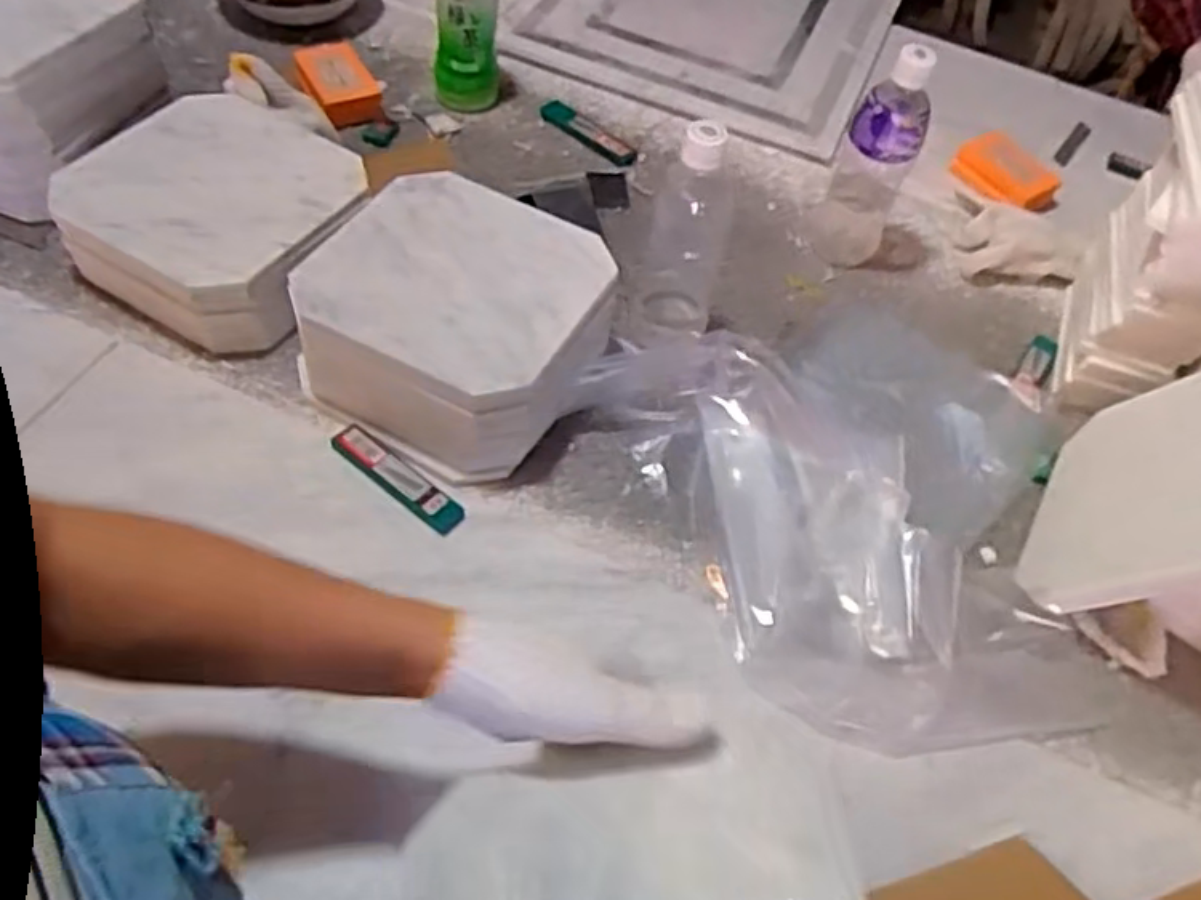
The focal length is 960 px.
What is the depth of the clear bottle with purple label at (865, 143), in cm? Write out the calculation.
Endpoints: (928, 46), (829, 263)
Actual size: about 21.6 cm
Apparent size = sqrt((928 - 829)^2 + (263 - 46)^2) = 239 px
Distance from the camera = focal length * actual size / apparent size = 960 * 21.6 / 239 = 86.8 cm
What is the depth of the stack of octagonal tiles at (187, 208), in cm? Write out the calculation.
Endpoints: (49, 179), (294, 323)
Actual size: about 24.0 cm
Apparent size = sqrt((294 - 49)^2 + (323 - 179)^2) = 284 px
Distance from the camera = focal length * actual size / apparent size = 960 * 24.0 / 284 = 81.1 cm
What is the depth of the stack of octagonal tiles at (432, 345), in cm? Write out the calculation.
Endpoints: (301, 262), (565, 412)
Actual size: about 24.0 cm
Apparent size = sqrt((565 - 301)^2 + (412 - 262)^2) = 304 px
Distance from the camera = focal length * actual size / apparent size = 960 * 24.0 / 304 = 75.8 cm
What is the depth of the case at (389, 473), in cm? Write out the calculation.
Endpoints: (340, 430), (457, 526)
Actual size: about 11.1 cm
Apparent size = sqrt((457 - 340)^2 + (526 - 430)^2) = 151 px
Distance from the camera = focal length * actual size / apparent size = 960 * 11.1 / 151 = 70.6 cm
